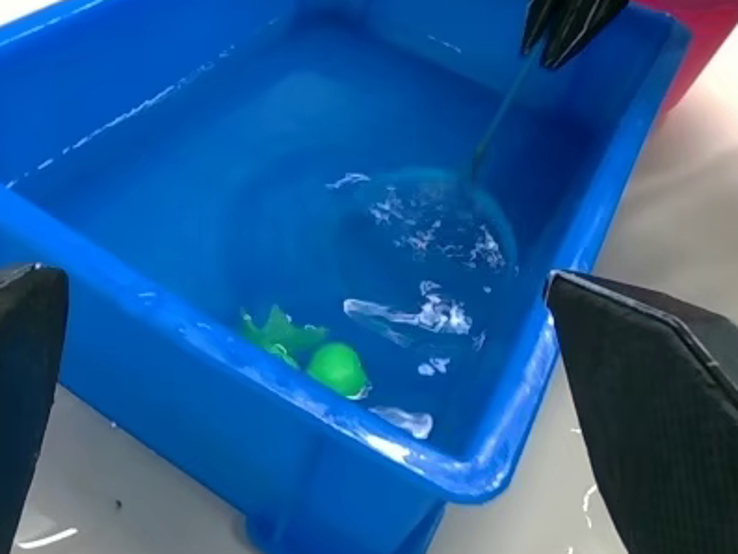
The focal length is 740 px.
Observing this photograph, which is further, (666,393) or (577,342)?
(577,342)

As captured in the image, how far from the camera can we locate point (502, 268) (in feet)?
0.959

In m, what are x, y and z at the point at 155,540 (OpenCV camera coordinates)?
(-0.060, 0.073, 0.201)

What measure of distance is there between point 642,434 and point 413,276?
198 millimetres

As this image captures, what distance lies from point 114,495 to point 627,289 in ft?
0.547

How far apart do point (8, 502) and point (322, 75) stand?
1.083 ft

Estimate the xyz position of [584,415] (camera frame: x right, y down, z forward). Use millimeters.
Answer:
(27, 17, 96)

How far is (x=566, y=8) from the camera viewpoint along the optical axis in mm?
273

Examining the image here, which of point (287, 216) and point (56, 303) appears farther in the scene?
point (287, 216)

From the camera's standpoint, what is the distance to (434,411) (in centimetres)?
24.1

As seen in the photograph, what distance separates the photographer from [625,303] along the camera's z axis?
0.281 ft

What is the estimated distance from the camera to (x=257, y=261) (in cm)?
26.4

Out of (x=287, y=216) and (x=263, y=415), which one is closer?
(x=263, y=415)

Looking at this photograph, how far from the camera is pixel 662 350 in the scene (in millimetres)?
78

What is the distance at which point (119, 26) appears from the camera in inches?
9.98

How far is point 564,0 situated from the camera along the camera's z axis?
274 mm

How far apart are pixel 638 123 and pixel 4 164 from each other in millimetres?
216
